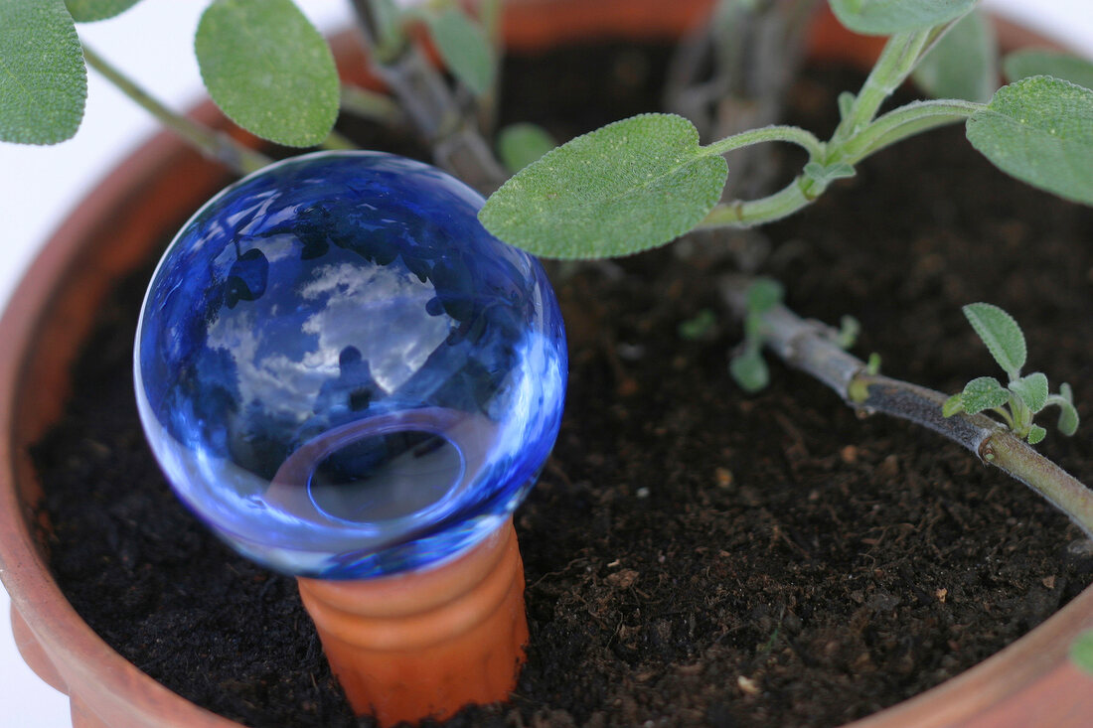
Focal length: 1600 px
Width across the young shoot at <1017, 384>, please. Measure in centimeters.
About 2.0 centimeters, judging by the image.
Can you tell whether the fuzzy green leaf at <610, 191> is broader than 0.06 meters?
no
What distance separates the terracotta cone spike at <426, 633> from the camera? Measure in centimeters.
Its depth is about 29.6 centimeters.
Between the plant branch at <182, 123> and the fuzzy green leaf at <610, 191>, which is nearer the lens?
The fuzzy green leaf.
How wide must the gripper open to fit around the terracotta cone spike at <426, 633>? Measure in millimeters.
Probably around 38 millimeters.
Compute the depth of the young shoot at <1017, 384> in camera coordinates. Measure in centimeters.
29.8 centimeters from the camera.
